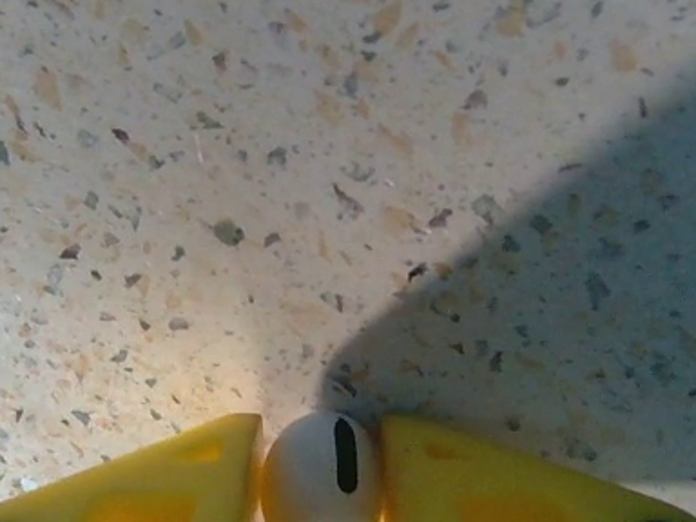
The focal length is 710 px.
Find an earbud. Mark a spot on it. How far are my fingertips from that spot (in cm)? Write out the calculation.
Where the fingertips would meet: at (321, 450), depth ≈ 9.3 cm
Earbud: at (321, 473), depth ≈ 8.0 cm
Forward = object depth − fingertip depth = 8.0 − 9.3 = -1.3 cm
Right of the fingertips ≈ 0.0 cm
Down from the fingertips ≈ -0.2 cm
Total distance = √(forward² + right² + down²) = √((-1.3)² + 0.0² + (-0.2)²) = 1.3 cm
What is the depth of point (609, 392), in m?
0.08
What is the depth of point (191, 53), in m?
0.08
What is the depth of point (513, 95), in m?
0.07
